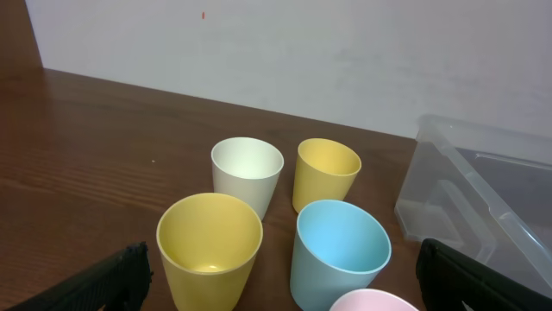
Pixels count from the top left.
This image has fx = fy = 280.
### whats the distance gripper tips -> the blue cup near (341,247)
In cm, please.
19.6

### Do you need to move left to be aligned with the pink cup near (360,297)?
No.

### What's the left-right separation from the fingertips to the yellow cup near (319,180), in cm? Count right as positive.
4.6

### The yellow cup near (319,180): how far in front of the fingers, along the direction the hand points, in cm?
19.1

### How big a vertical shift, in the end effector's frame, aims the gripper at the pink cup near (360,297), in cm? Positive means down.
10.7

